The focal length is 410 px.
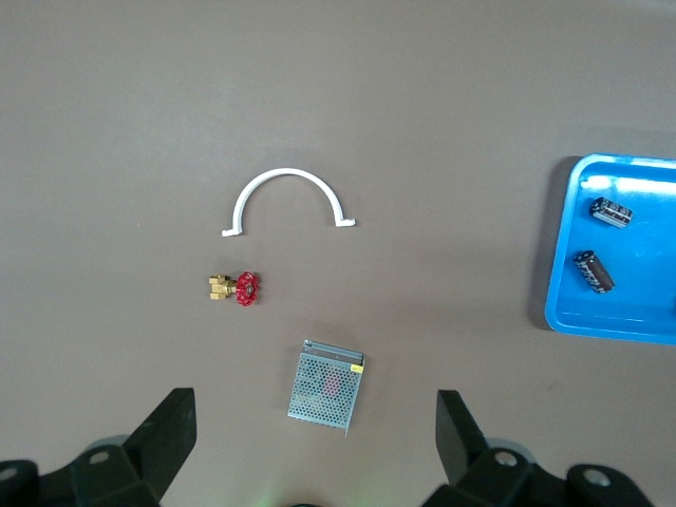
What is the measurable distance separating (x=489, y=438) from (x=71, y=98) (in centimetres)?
85.2

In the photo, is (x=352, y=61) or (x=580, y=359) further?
(x=580, y=359)

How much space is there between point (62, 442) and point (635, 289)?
98.1 centimetres

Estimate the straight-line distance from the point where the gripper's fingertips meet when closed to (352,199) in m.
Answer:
0.482

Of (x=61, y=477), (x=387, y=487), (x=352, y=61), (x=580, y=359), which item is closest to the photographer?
(x=61, y=477)

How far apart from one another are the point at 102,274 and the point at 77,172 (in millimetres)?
163

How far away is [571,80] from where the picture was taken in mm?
577

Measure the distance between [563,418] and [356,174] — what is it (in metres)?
0.516

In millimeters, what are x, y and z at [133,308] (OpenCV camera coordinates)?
(-340, 83, 666)

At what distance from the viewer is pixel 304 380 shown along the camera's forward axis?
0.653 metres

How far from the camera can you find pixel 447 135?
0.598 meters

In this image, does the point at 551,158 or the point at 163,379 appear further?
the point at 163,379

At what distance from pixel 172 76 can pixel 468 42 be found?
433 millimetres

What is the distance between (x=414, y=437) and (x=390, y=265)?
0.295 meters

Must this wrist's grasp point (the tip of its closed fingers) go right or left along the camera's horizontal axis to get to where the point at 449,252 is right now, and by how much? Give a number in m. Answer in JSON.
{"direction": "right", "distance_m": 0.175}

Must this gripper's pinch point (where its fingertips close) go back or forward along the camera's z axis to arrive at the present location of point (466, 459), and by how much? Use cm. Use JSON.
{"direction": "back", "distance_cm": 5.0}

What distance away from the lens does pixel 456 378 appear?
0.659 metres

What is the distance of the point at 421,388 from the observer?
664mm

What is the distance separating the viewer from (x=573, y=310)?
0.629 metres

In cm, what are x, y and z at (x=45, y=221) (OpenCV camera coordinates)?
(-47.3, -5.9, 64.9)

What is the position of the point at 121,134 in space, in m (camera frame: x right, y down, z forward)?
(-0.335, -0.189, 0.621)

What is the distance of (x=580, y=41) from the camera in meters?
0.568

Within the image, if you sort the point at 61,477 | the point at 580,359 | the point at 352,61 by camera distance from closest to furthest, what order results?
the point at 61,477 → the point at 352,61 → the point at 580,359

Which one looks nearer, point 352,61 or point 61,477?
point 61,477

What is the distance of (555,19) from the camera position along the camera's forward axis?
1.855 feet

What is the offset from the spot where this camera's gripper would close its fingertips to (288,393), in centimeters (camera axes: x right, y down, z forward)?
(-7.7, 16.2, 51.3)

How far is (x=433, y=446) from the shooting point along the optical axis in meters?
0.680
